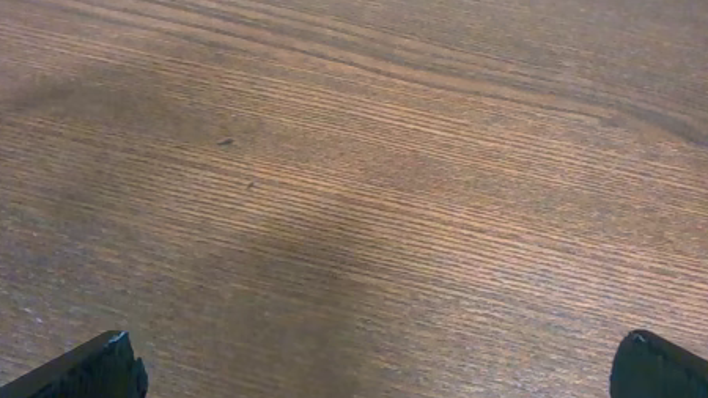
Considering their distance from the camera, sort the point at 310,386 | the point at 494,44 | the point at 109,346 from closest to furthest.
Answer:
the point at 109,346 → the point at 310,386 → the point at 494,44

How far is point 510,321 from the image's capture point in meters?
0.193

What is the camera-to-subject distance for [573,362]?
187mm

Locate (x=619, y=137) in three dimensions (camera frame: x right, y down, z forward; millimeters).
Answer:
(127, -29, 237)

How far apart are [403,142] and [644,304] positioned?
118mm

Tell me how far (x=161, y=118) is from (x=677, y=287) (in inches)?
9.04

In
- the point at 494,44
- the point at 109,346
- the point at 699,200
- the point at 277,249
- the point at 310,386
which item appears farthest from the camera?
the point at 494,44

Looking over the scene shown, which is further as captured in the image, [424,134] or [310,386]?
[424,134]

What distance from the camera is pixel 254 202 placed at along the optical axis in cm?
21.1

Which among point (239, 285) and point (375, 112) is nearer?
point (239, 285)

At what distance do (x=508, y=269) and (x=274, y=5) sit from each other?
0.585 feet

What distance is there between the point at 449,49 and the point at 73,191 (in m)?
0.185

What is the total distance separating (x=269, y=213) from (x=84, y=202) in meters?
0.073

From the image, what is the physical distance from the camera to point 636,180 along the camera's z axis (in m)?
0.227

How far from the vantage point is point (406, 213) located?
212mm

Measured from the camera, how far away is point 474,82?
0.248 m

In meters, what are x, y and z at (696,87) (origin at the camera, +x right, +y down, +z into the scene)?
(0.180, -0.059, 0.256)

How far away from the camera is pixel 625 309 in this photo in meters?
0.198

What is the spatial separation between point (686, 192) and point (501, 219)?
0.091 meters

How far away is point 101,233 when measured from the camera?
201 millimetres

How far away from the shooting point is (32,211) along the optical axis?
204mm

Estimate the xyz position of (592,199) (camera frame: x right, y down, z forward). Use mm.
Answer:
(105, 0, 220)

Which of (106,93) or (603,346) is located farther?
(106,93)
